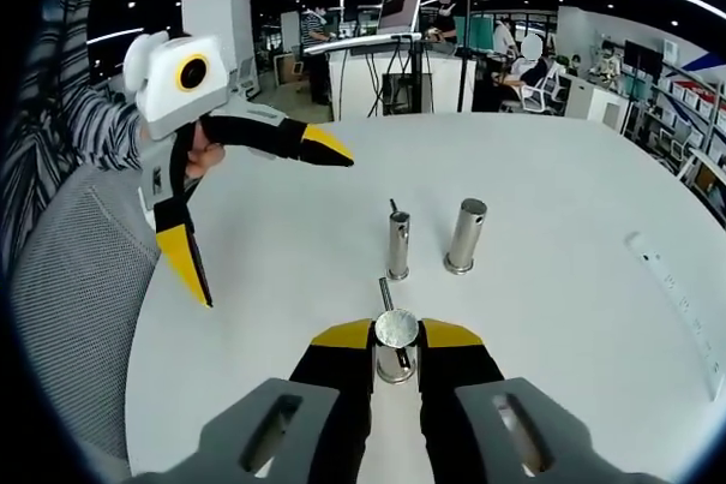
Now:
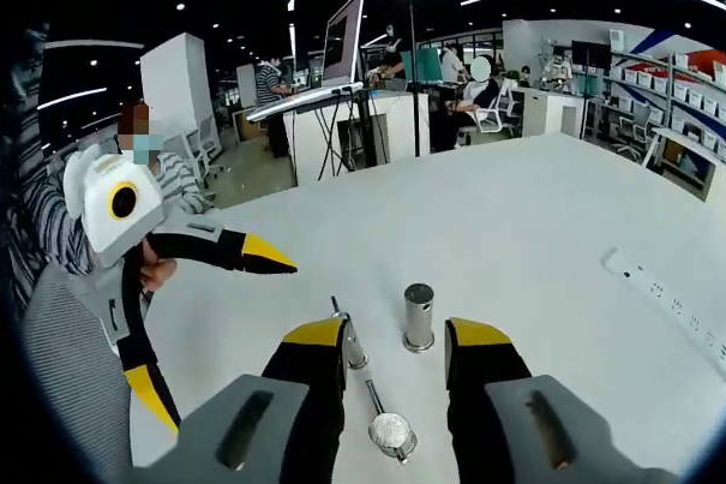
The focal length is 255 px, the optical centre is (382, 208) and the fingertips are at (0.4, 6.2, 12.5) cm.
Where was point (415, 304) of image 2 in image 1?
[470, 214]
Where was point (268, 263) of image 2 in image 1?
[325, 152]
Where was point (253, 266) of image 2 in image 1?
[309, 155]
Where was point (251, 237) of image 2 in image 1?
[312, 127]
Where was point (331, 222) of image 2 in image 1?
[379, 151]
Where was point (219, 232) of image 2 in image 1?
[280, 119]
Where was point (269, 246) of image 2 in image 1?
[329, 137]
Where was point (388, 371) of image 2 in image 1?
[425, 289]
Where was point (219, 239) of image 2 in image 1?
[280, 124]
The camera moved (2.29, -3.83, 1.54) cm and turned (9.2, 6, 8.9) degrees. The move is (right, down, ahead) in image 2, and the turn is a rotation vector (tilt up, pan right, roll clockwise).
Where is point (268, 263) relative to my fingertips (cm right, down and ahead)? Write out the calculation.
In image 1: (325, 152)
Lens distortion: too large to triangulate
Depth ≈ 17.9 cm
Right of the camera ≈ -8.8 cm
Down from the camera ≈ 4.2 cm
Offset = (right, down, depth) - fingertips = (-8.8, 4.2, 17.9) - (0.4, 6.2, 12.5) = (-9.2, -2.0, 5.4) cm
Between the fingers? no
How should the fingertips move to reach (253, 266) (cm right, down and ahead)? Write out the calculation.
In image 1: (309, 155)
Lens distortion: too large to triangulate
Depth ≈ 17.6 cm
Right of the camera ≈ -10.0 cm
Down from the camera ≈ 4.4 cm
Offset = (right, down, depth) - fingertips = (-10.0, 4.4, 17.6) - (0.4, 6.2, 12.5) = (-10.4, -1.8, 5.1) cm
Between the fingers? no
